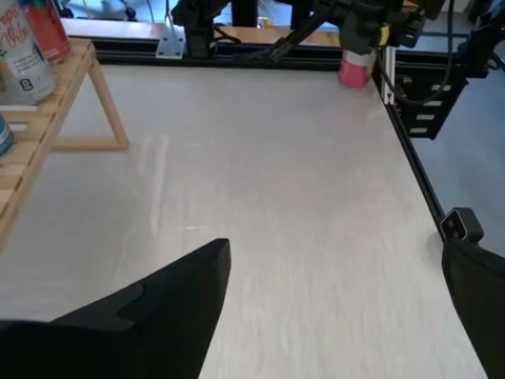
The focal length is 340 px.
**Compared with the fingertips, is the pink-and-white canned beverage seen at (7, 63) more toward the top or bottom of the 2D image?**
Top

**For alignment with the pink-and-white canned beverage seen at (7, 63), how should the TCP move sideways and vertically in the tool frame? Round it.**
Left by 26 cm / up by 6 cm

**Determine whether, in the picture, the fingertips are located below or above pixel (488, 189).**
Below

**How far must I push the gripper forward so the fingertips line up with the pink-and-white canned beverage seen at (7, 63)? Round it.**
Approximately 21 cm

